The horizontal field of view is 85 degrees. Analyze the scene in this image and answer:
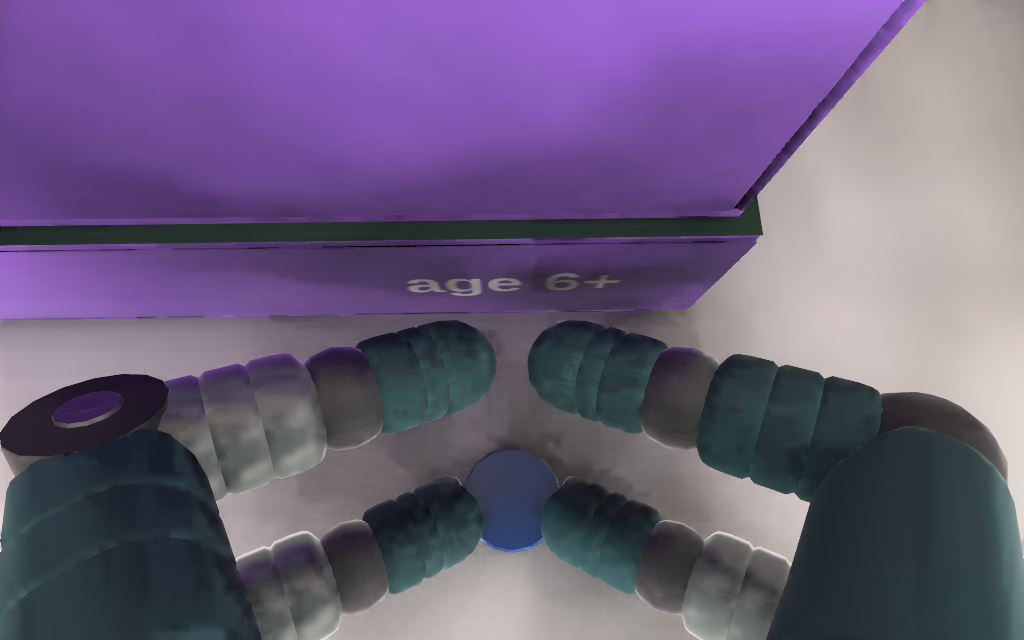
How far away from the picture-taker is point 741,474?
3.11 inches

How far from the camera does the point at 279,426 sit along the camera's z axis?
75 millimetres

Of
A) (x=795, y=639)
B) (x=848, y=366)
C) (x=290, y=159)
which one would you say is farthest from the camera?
(x=848, y=366)

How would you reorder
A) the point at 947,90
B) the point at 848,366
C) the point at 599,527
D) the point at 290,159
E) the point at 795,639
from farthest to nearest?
the point at 947,90
the point at 848,366
the point at 599,527
the point at 290,159
the point at 795,639

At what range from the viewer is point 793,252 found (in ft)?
0.462

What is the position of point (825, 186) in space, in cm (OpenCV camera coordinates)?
(8.2, -3.5, 14.6)

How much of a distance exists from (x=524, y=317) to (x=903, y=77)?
12.8 centimetres

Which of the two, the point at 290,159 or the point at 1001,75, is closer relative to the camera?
the point at 290,159

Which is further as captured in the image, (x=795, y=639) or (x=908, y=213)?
(x=908, y=213)

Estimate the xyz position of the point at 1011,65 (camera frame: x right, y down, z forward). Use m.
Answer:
(0.142, -0.072, 0.158)

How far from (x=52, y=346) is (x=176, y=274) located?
0.062m

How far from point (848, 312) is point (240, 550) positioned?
0.151m

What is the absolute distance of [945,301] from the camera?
13.7 cm

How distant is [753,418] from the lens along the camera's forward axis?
0.246ft

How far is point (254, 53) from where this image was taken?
0.174 ft

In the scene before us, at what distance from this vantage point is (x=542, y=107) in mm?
61

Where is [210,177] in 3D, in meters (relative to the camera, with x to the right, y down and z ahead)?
(-0.040, -0.019, 0.074)

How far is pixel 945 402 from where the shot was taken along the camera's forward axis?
0.235ft

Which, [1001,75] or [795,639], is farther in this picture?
[1001,75]

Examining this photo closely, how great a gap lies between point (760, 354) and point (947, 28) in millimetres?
118

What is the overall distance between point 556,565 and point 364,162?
0.303 feet

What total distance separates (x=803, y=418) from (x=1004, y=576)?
26 mm

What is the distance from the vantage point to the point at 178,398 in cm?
7.3
